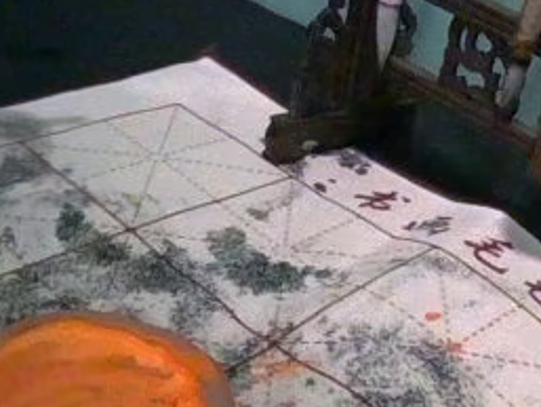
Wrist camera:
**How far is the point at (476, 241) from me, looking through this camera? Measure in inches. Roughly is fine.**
15 inches

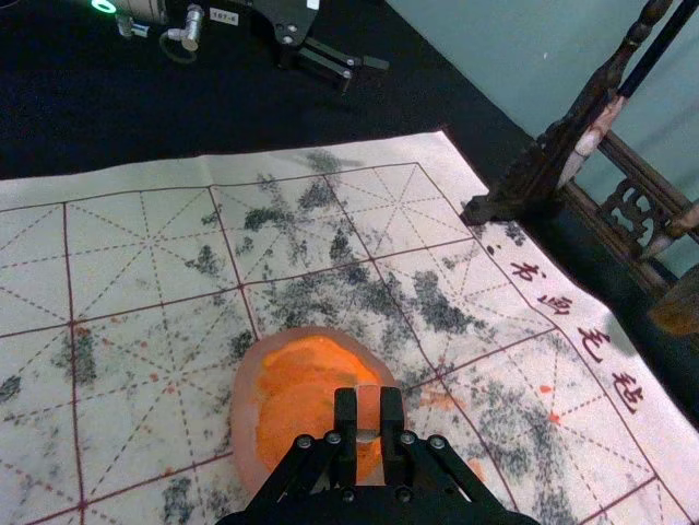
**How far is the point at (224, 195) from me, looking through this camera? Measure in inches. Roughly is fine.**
13 inches

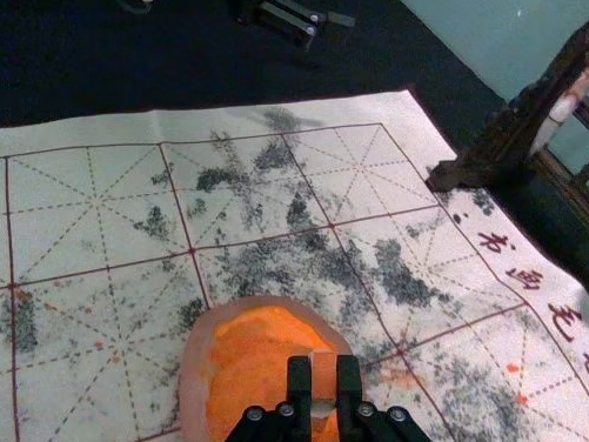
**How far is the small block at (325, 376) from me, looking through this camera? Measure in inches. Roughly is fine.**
6 inches

